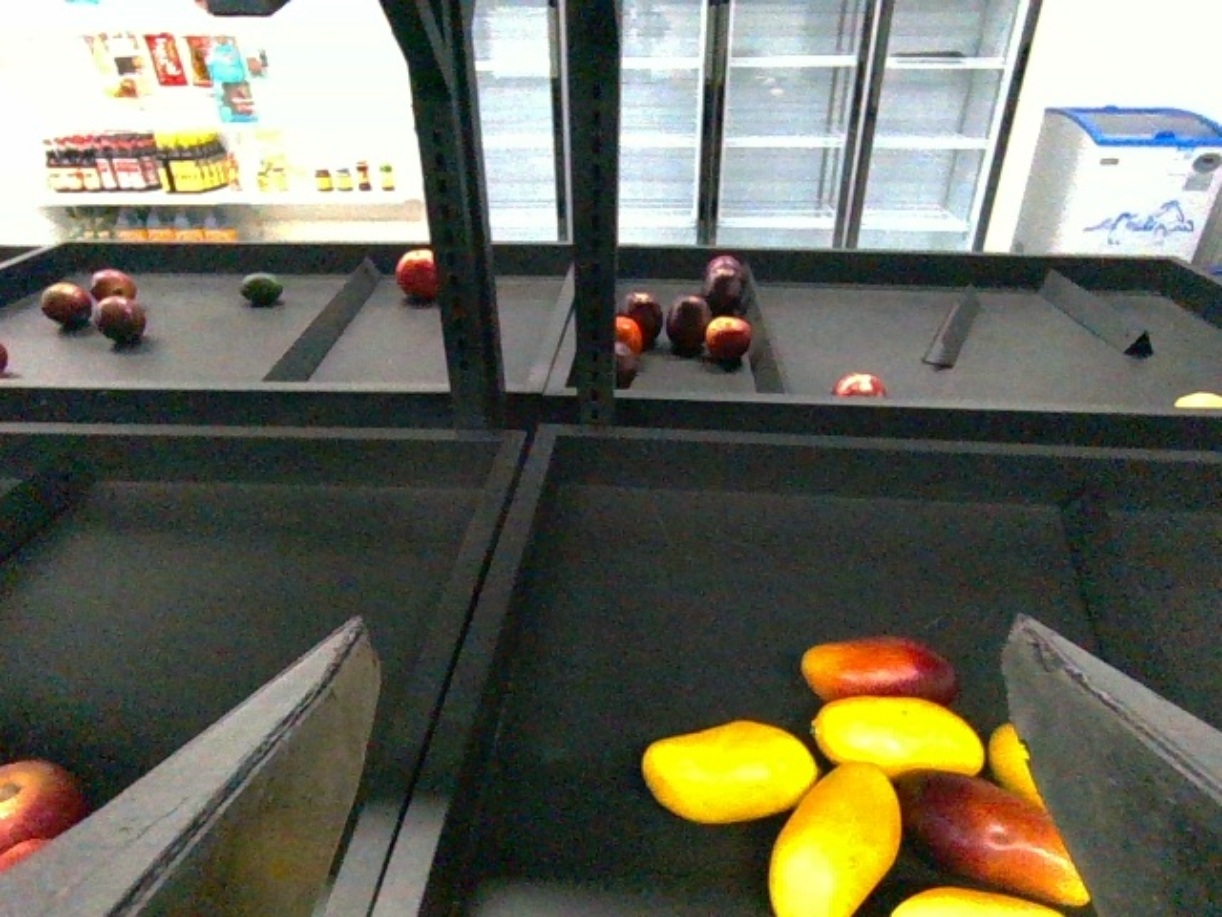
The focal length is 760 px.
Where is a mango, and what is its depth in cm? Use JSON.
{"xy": [732, 772], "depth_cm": 51.9}
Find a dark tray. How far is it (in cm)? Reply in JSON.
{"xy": [669, 572], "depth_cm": 77.0}
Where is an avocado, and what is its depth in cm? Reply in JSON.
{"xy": [260, 287], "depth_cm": 150.9}
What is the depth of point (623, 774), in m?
0.567
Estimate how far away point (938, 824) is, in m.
0.496
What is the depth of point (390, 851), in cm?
46.6
